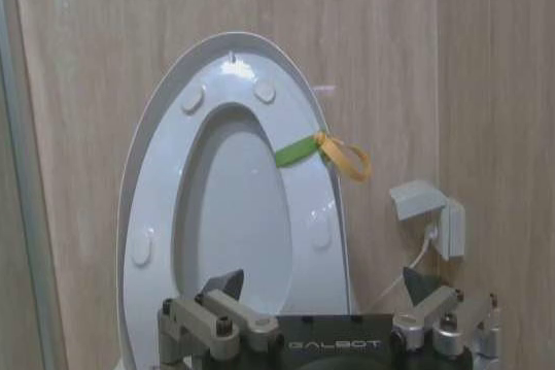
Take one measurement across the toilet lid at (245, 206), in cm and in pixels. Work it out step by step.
True span ≈ 37.1 cm
Edge pixels: (118, 219), (338, 197)
Apparent span = √((338 − 118)² + (219 − 197)²) = 221 px
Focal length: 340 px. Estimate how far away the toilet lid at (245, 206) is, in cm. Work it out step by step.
Distance from the camera = focal length × true span ÷ apparent span = 340 × 37.1 ÷ 221 = 57.1 cm
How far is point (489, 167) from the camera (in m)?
0.655
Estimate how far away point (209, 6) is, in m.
0.850
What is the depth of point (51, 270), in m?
0.923
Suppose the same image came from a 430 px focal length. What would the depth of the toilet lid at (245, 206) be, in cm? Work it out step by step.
Distance from the camera = focal length × true span ÷ apparent span = 430 × 37.1 ÷ 221 = 72.2 cm
